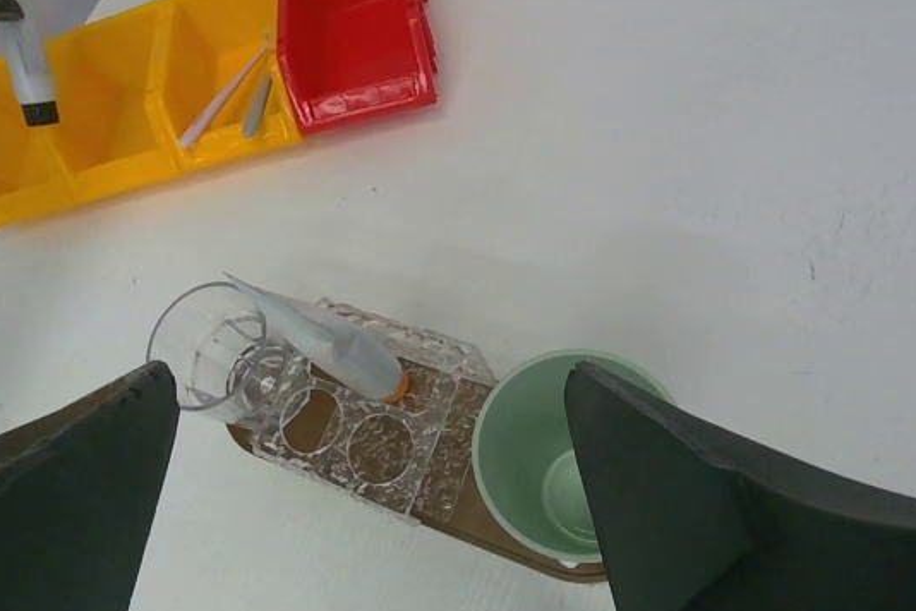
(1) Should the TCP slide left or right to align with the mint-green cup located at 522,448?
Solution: Right for the mint-green cup located at 522,448.
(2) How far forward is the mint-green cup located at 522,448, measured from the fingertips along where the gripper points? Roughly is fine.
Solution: 8 centimetres or so.
